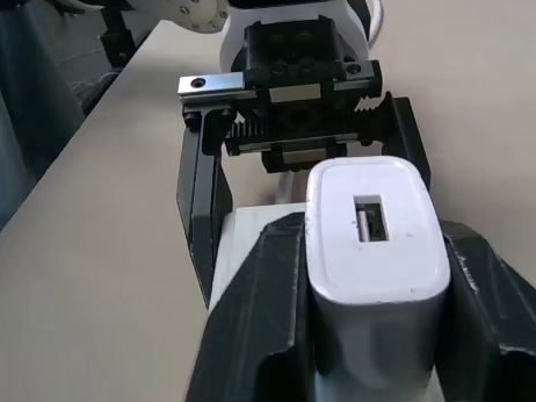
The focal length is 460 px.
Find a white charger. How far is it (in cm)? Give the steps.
Pixel: (377, 261)
Edges: (320, 306), (442, 296)
Apparent span = sqrt((442 - 320)^2 + (306 - 296)^2) = 122 px
Real span ≈ 1.8 cm
Depth = focal length * real span / apparent span = 460 * 1.8 / 122 = 6.8 cm
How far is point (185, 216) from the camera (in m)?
0.144
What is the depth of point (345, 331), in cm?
7.0
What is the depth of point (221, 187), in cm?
15.6
